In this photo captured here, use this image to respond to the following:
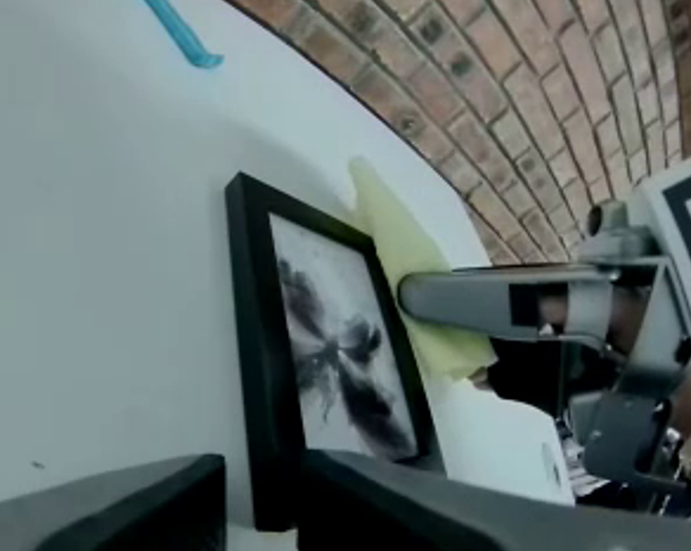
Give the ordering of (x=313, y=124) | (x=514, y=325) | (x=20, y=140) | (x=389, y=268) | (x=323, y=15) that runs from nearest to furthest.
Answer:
1. (x=20, y=140)
2. (x=514, y=325)
3. (x=389, y=268)
4. (x=313, y=124)
5. (x=323, y=15)

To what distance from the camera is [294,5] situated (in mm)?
390

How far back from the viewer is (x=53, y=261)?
0.284ft

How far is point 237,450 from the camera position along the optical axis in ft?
0.351

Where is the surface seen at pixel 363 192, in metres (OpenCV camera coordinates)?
(0.012, -0.054, 0.234)

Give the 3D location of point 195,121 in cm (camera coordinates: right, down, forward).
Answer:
(-8.3, -9.0, 18.2)

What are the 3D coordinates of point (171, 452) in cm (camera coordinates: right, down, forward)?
(-4.9, 5.3, 9.0)

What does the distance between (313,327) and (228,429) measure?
0.061 metres

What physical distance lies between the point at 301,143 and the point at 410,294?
15.1 cm

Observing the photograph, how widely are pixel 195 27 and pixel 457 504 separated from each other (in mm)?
356

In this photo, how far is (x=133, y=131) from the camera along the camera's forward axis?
0.463ft

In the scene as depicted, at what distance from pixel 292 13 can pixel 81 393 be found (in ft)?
1.607

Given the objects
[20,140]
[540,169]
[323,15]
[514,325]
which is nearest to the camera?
[20,140]

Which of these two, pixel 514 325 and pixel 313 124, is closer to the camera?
pixel 514 325

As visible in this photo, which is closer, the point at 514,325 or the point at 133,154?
the point at 133,154

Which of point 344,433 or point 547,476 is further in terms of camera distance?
point 547,476

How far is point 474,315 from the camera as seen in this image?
0.182 metres

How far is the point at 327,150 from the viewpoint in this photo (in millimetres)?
305

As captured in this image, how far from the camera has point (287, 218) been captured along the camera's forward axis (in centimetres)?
18.3

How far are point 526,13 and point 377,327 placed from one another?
0.551 m

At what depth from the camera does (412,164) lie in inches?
21.54

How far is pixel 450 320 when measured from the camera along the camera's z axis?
0.191m

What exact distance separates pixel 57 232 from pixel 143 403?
63 millimetres
